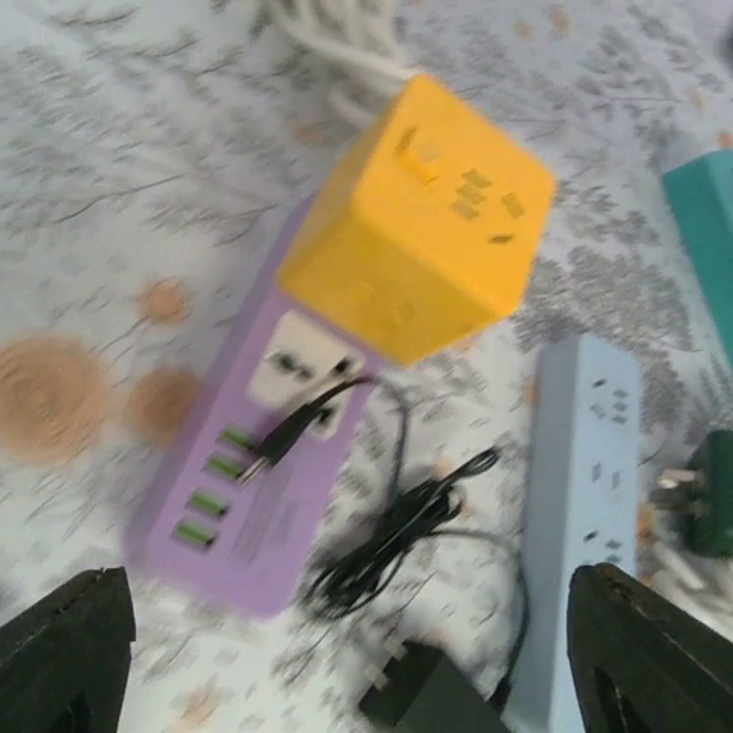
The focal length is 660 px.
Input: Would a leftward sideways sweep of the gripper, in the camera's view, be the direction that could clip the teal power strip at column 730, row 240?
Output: no
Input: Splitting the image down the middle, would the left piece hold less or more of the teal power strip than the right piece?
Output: less
